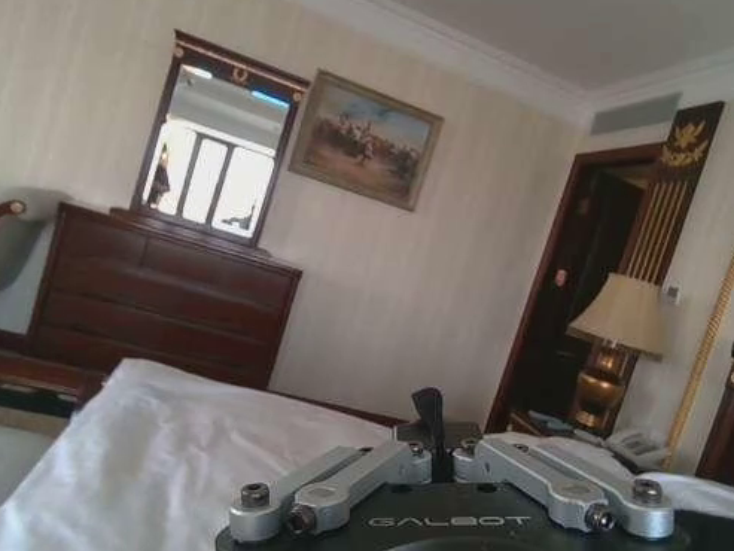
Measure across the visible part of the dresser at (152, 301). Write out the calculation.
Real span ≈ 112.5 cm
Endpoints: (46, 275), (281, 334)
Apparent span = √((281 - 46)² + (334 - 275)²) = 242 px
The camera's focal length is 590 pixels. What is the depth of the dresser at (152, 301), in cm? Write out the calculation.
Distance = focal length · real span / apparent span = 590 · 112.5 / 242 = 274.3 cm
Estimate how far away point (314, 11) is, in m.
3.30
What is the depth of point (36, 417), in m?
2.48
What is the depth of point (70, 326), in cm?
276.9
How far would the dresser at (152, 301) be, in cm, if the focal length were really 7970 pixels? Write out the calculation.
Distance = focal length · real span / apparent span = 7970 · 112.5 / 242 = 3705.1 cm
